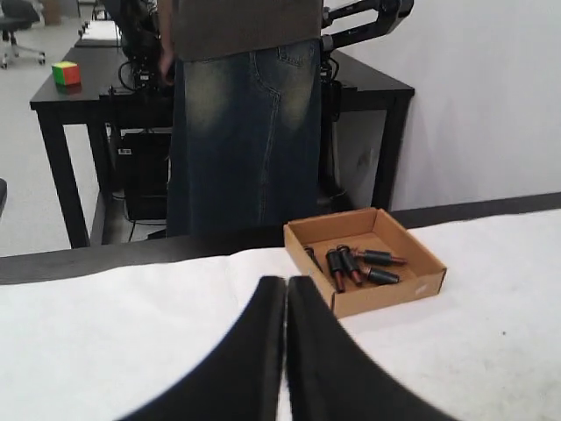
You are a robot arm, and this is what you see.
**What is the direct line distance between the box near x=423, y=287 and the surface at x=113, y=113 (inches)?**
41.2

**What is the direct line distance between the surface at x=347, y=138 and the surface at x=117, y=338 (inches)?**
65.7

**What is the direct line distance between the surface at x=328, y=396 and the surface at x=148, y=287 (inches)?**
19.9

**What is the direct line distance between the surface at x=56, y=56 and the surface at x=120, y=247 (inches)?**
154.0

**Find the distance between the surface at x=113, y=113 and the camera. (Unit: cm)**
125.9

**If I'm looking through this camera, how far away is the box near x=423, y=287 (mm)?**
517

